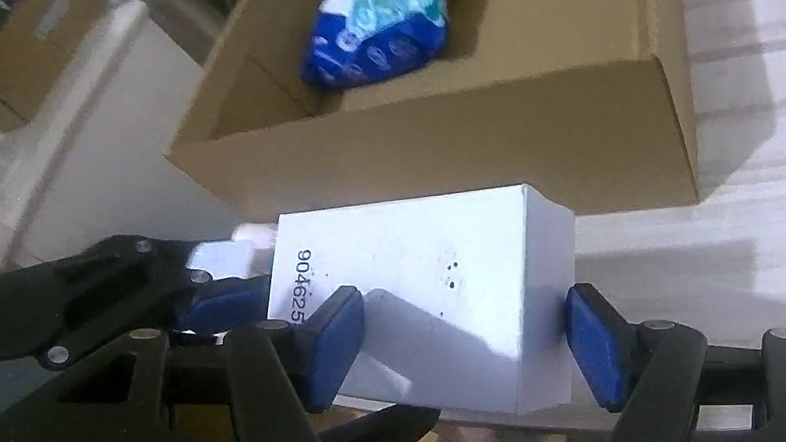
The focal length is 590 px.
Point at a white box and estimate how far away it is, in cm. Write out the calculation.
Pixel: (466, 280)
Opposite edges: (418, 404), (424, 198)
Apparent span = sqrt((424 - 418)^2 + (404 - 198)^2) = 206 px
True span: about 4.9 cm
Distance = focal length * true span / apparent span = 590 * 4.9 / 206 = 14.0 cm
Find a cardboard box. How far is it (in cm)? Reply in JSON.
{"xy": [16, 65], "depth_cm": 59.9}
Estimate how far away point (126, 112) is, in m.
0.625
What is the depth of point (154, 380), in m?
0.069
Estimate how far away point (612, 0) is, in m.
0.376
